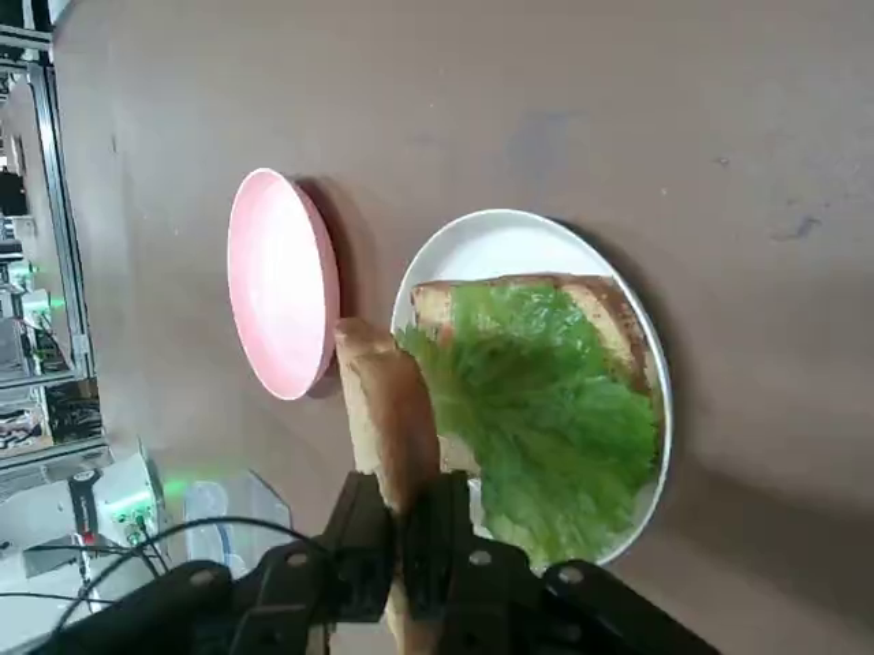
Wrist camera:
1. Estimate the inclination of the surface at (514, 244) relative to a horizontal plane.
Around 9°
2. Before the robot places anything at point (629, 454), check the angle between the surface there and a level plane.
Around 29°
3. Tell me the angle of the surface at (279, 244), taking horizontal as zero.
Around 4°
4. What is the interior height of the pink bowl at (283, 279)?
Around 0.9 inches
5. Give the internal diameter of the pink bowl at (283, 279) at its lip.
Around 7.7 inches
